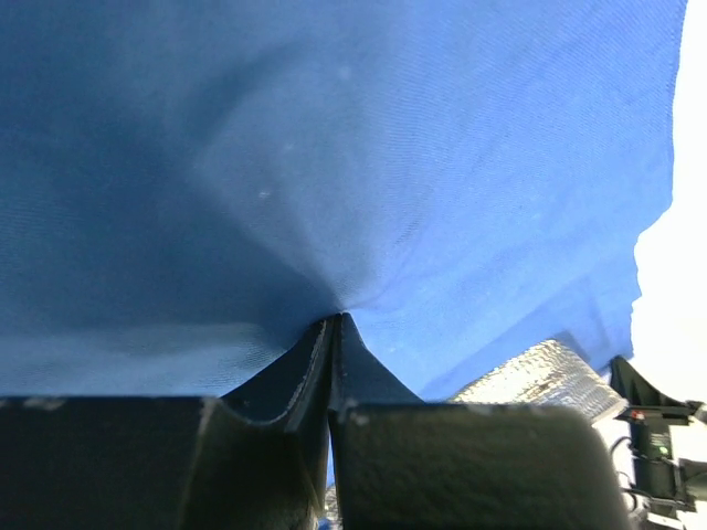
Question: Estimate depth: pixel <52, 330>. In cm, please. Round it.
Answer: 10 cm.

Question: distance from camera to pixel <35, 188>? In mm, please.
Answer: 76 mm.

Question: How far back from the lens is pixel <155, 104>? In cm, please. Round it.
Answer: 8 cm.

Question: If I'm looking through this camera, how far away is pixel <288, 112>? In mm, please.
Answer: 89 mm.

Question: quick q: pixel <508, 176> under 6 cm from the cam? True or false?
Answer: False.

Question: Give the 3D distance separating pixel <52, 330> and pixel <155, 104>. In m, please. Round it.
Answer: 0.06 m.

